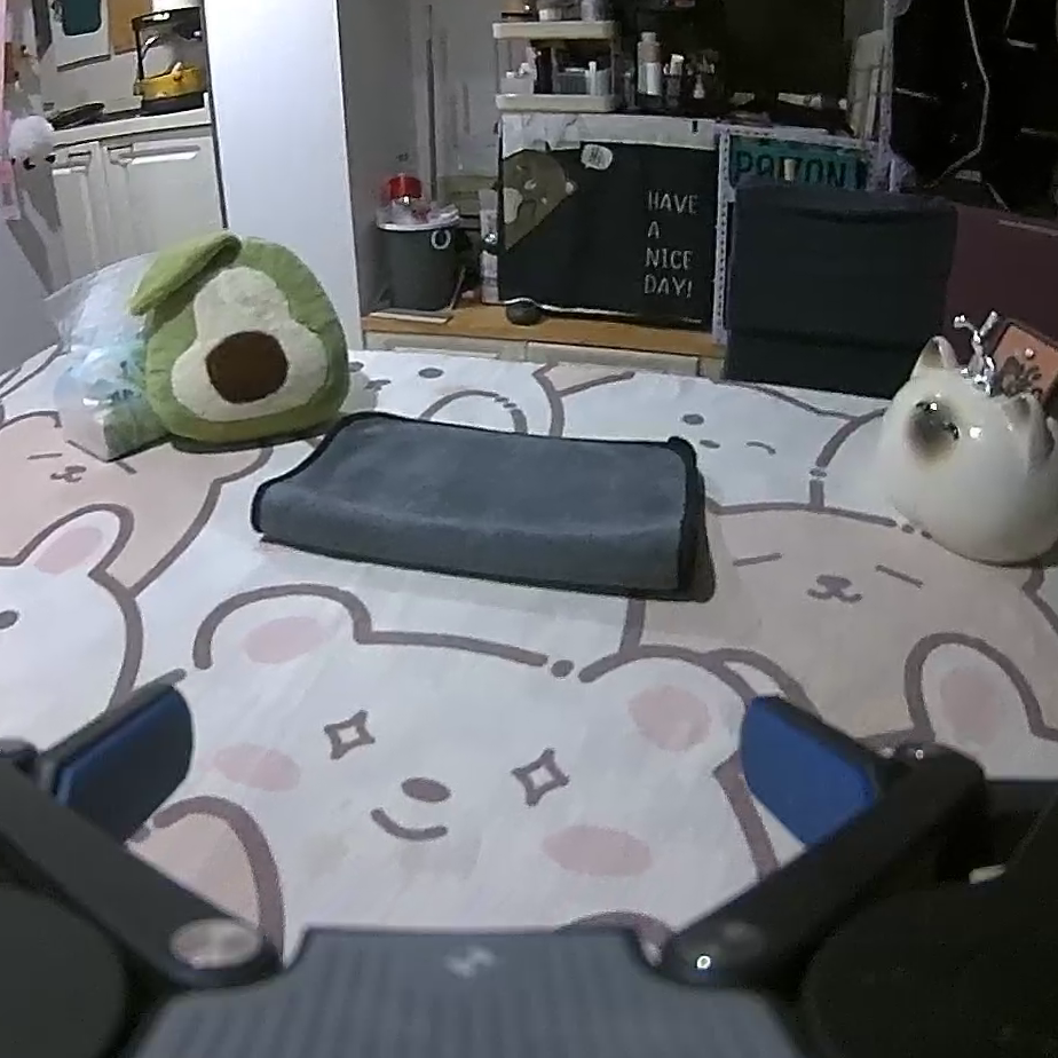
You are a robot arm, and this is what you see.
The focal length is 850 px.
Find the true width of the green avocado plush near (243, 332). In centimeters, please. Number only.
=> 17.4
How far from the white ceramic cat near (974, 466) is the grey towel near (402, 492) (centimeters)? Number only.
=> 40.8
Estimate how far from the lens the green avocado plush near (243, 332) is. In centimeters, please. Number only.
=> 69.1
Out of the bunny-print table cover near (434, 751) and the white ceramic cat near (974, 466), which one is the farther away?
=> white ceramic cat
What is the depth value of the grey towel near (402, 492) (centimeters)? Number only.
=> 61.5
